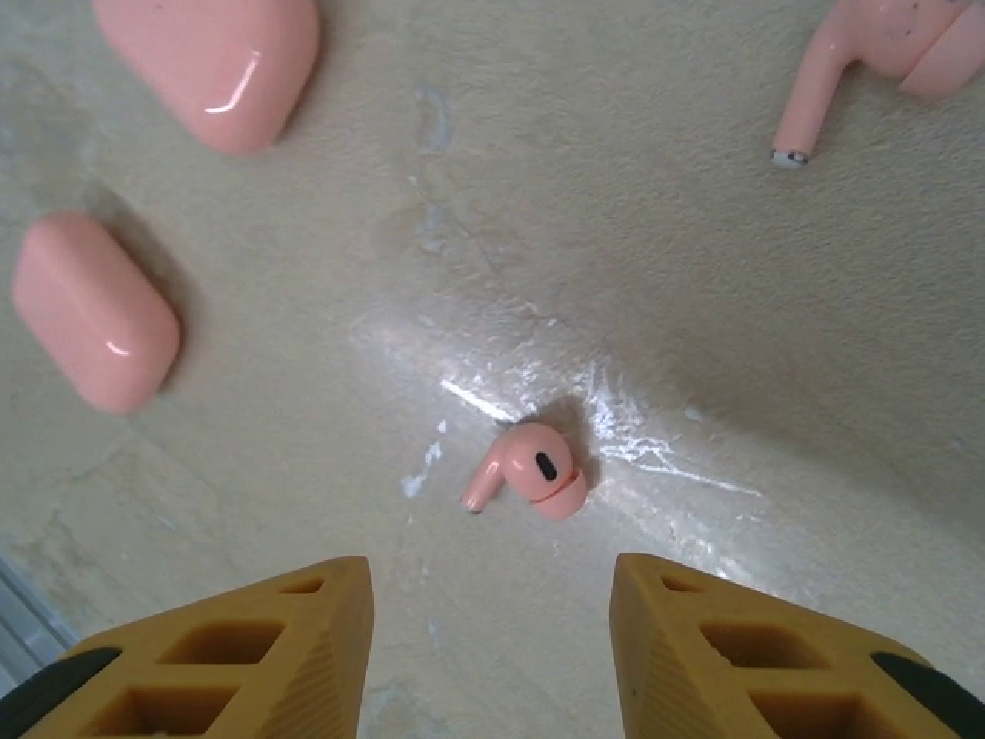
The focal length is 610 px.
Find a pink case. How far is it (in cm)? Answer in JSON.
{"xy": [86, 304], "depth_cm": 17.5}
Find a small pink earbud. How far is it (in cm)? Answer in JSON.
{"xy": [528, 458], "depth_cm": 12.6}
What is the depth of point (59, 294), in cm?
17.7
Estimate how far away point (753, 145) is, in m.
0.106
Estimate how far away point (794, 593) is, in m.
0.121
